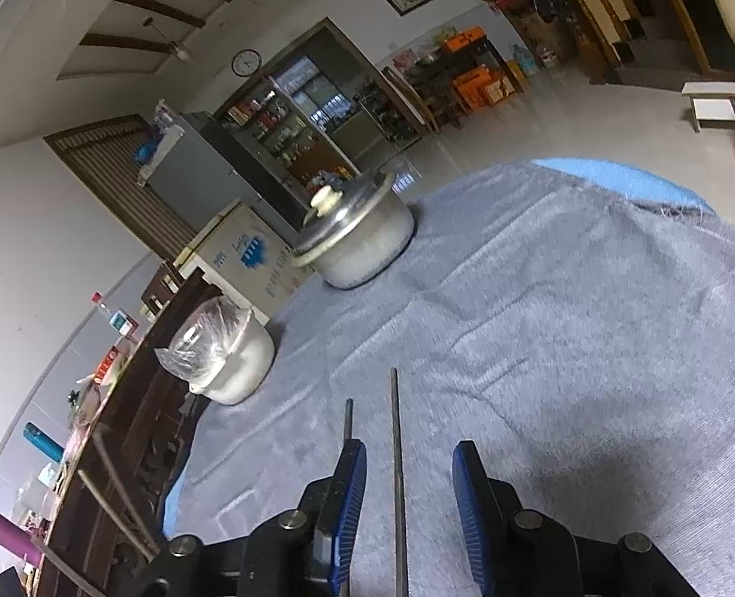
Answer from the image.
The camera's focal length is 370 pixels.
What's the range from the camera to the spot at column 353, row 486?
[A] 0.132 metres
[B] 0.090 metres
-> B
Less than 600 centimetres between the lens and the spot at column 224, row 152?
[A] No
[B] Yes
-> B
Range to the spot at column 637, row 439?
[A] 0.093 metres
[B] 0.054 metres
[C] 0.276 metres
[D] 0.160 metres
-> D
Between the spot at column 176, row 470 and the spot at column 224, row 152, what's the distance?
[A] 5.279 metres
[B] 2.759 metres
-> B
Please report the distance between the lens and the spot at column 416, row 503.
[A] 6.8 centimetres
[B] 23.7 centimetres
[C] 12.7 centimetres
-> B
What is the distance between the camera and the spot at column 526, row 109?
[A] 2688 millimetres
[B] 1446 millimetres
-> A
